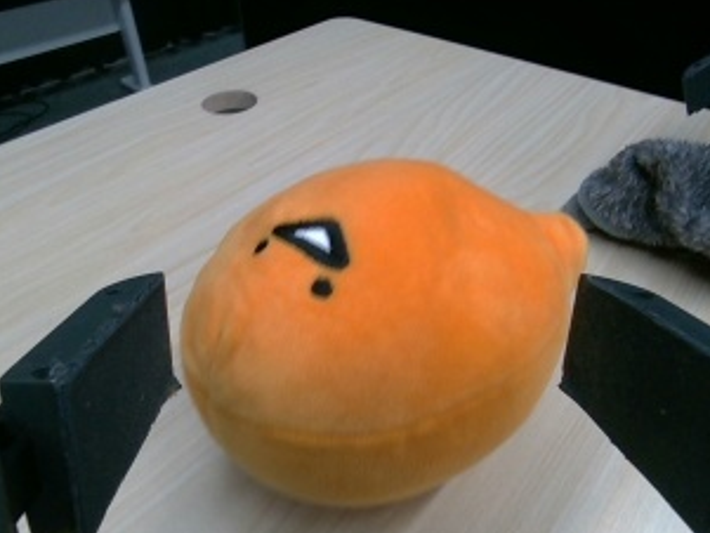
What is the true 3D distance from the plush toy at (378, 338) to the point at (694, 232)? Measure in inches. roughly 8.6in
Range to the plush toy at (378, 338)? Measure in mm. roughly 137mm
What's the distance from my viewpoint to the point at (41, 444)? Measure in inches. roughly 2.5in
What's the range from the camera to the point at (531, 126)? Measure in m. roughly 0.421m
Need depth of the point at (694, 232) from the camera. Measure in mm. roughly 273mm
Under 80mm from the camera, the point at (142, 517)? no
